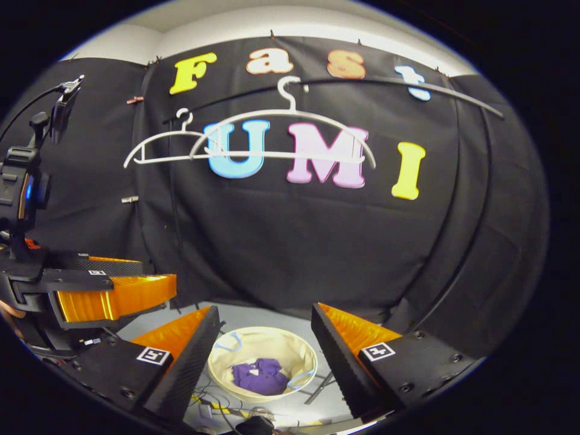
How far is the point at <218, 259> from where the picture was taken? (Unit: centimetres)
approx. 97.0 cm

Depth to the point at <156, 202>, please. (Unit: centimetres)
approx. 93.4 cm

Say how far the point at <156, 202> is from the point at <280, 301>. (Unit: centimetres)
approx. 98.6 cm

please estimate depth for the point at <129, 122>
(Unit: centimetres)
approx. 67.5 cm

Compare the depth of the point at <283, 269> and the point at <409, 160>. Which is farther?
the point at <283, 269>

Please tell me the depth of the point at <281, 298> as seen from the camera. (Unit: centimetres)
approx. 102.6 cm

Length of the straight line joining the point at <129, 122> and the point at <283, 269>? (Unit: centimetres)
approx. 128.3 cm

